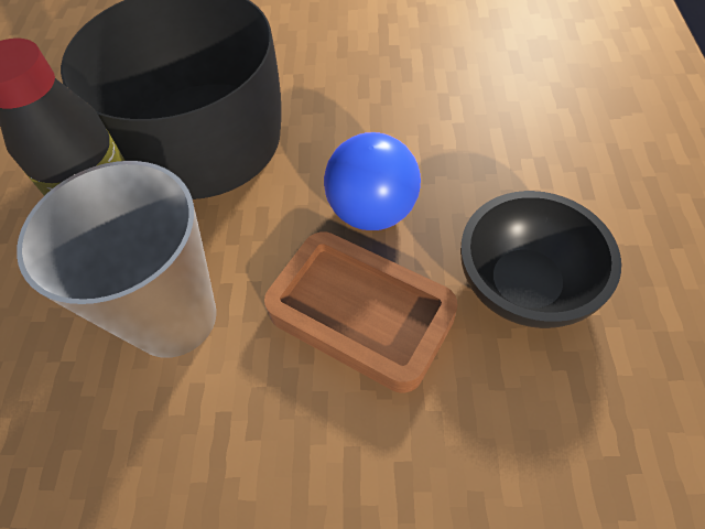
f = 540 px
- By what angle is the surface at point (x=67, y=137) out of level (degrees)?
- About 71°
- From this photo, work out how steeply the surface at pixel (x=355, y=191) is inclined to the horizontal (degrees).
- About 53°
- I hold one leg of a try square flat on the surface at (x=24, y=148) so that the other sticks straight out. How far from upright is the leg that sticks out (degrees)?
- About 71°
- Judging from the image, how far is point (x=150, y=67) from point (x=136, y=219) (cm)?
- About 16cm
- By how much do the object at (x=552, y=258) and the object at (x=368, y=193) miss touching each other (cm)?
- About 3cm
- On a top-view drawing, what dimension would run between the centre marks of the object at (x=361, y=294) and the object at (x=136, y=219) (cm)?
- About 11cm
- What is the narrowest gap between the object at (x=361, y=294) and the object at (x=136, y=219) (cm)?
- About 3cm
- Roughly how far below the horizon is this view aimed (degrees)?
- About 58°
